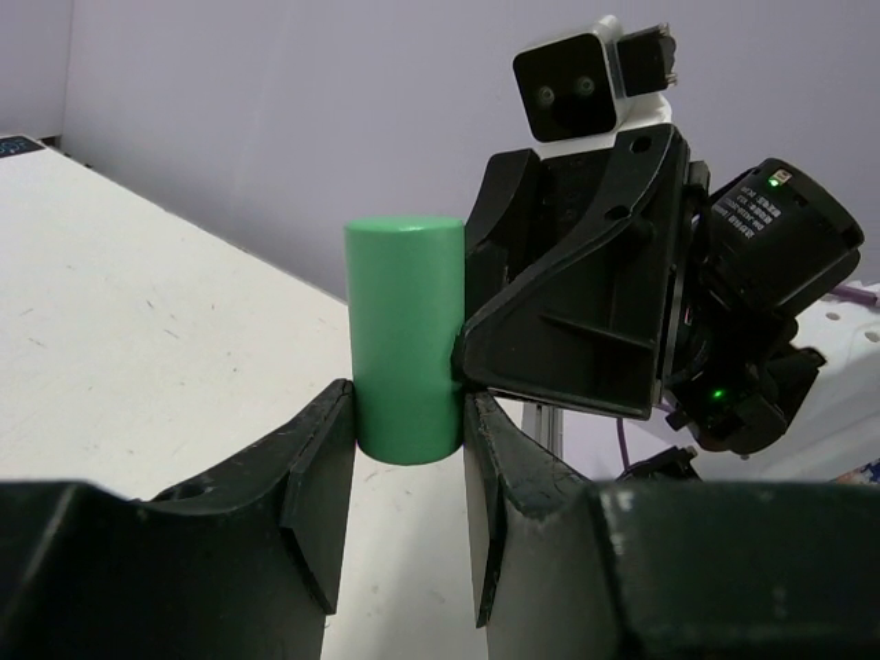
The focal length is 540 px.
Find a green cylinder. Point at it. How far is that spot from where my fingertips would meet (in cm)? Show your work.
Where the fingertips would meet: at (410, 396), depth: about 14.9 cm
Green cylinder: at (404, 261), depth: about 12.1 cm
Ahead = object depth - fingertip depth = 12.1 - 14.9 = -2.8 cm
Right of the fingertips: about 0.0 cm
Down from the fingertips: about -3.3 cm
Straight-line distance = sqrt(ahead^2 + right^2 + down^2) = sqrt((-2.8)^2 + 0.0^2 + (-3.3)^2) = 4.3 cm
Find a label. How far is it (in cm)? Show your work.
Position in the image: (747, 209)
Edge pixels: (733, 225), (762, 196)
Span in pixels = sqrt((762 - 733)^2 + (225 - 196)^2) = 41 px
Real span: about 1.8 cm
Depth = focal length * real span / span in pixels = 540 * 1.8 / 41 = 23.7 cm
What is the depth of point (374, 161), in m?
0.647
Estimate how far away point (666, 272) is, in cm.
17.7
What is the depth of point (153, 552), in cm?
4.7
